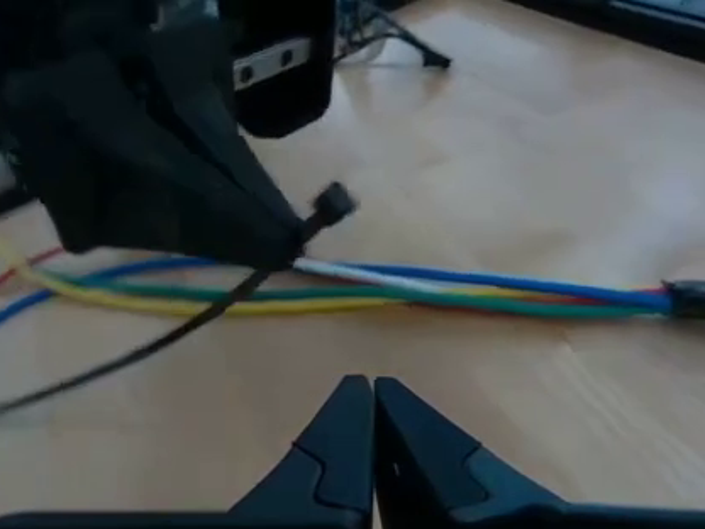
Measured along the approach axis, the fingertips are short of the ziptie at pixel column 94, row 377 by 145 mm.
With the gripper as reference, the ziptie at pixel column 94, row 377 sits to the left.
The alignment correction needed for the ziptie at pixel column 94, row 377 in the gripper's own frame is 118 mm to the left and 71 mm down.
